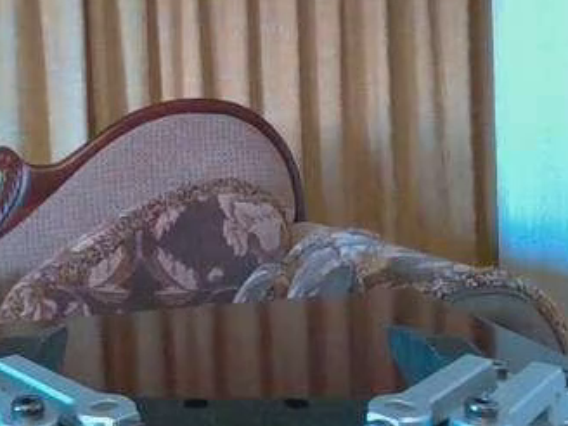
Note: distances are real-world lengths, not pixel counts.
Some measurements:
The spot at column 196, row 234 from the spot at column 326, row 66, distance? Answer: Straight line: 1.20m.
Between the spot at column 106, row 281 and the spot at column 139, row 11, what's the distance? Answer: I get 1.17m.
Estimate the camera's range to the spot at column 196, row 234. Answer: That's 1.59m.
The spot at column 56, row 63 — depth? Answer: The camera is 2.21m from the spot at column 56, row 63.
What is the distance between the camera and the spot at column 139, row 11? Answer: The camera is 2.31m from the spot at column 139, row 11.
